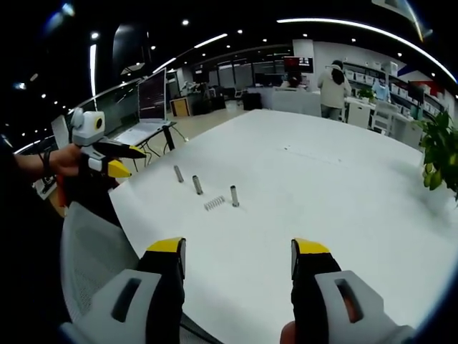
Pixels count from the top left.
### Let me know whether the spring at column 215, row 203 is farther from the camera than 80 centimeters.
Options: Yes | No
No

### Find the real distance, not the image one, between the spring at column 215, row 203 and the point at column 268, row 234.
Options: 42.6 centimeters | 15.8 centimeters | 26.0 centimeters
15.8 centimeters

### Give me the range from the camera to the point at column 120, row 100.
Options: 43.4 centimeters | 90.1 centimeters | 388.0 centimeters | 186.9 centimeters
388.0 centimeters

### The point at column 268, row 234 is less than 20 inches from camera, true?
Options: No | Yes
Yes

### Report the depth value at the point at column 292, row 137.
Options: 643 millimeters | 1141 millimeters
643 millimeters

